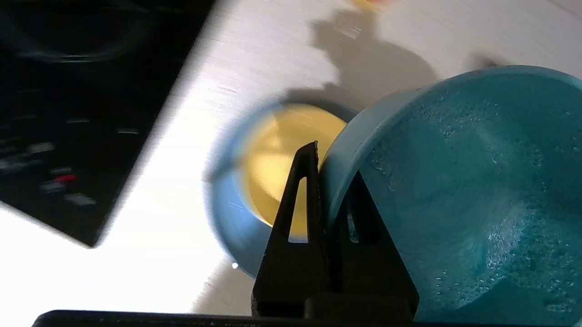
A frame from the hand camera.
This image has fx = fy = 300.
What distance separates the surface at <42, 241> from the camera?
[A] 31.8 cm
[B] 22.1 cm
A

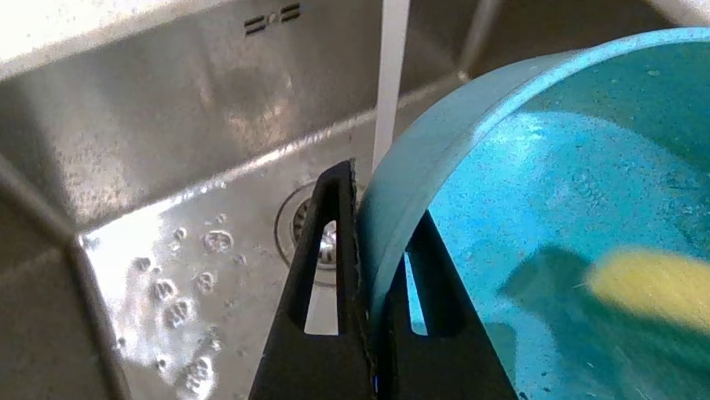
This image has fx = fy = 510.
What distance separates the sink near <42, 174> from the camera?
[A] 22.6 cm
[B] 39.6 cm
B

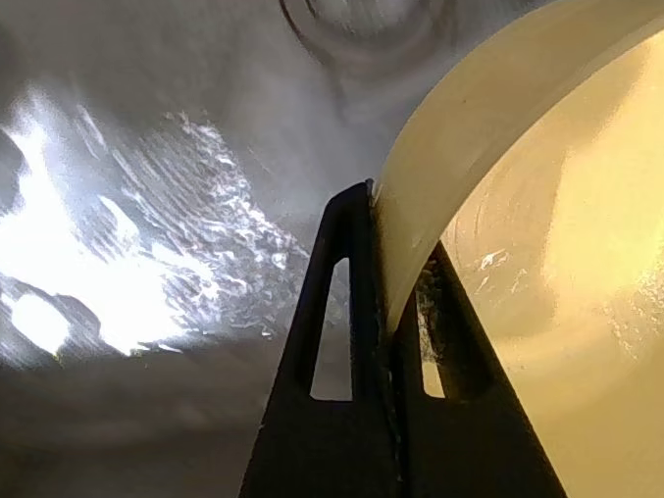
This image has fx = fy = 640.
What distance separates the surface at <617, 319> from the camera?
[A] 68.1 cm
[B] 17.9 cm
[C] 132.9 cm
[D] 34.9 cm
B

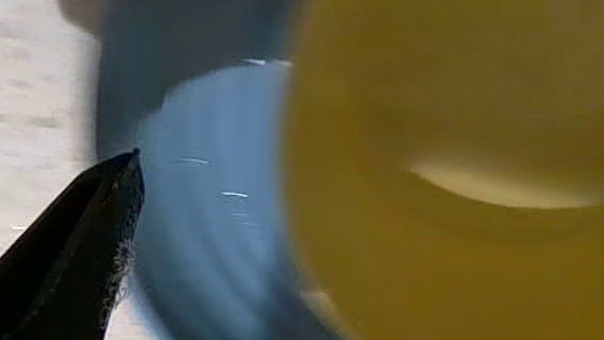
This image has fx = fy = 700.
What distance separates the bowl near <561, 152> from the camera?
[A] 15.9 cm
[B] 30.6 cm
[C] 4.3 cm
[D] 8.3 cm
A

